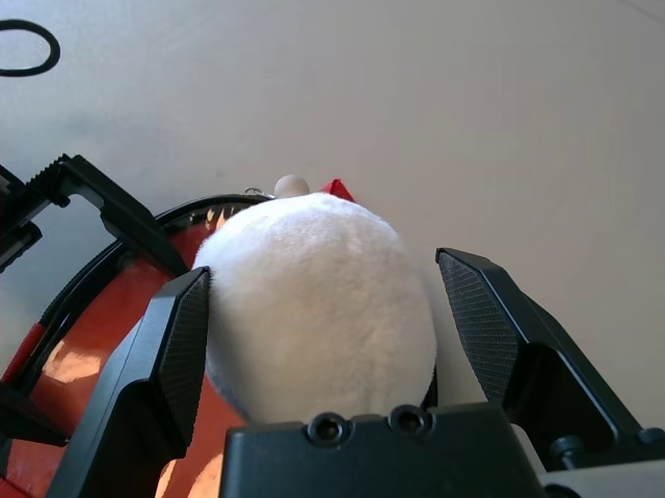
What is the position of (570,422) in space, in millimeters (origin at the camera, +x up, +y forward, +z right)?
(-32, 75, 45)

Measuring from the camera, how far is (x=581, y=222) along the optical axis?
21.5 cm

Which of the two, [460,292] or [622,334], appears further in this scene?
[622,334]

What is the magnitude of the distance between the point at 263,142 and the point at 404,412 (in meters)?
0.206

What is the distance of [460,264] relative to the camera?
0.117 metres

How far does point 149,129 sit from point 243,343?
0.618 feet

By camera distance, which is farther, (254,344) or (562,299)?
(562,299)

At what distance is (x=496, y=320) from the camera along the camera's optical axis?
94 mm

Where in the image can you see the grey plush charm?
(313, 310)

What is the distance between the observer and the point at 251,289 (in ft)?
0.415

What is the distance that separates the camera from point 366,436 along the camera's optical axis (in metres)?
0.062

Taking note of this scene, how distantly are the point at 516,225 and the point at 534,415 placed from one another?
147mm

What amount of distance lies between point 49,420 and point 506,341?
0.192 m

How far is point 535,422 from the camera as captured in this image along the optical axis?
0.282 ft

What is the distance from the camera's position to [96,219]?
0.239 metres

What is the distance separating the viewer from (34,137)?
25.2 centimetres

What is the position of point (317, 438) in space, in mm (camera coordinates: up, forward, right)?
(-30, 63, -1)

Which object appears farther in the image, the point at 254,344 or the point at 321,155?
the point at 321,155
